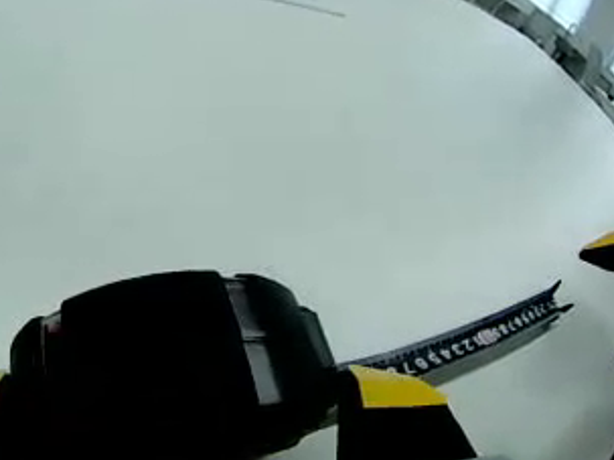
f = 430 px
Given the spot at <479, 15> and the case near <165, 373>, the farther one from the lens is the spot at <479, 15>.
The distance from the camera to the spot at <51, 256> comes out to 16 cm.
Looking through the camera, the spot at <82, 78> is about 23 cm away.
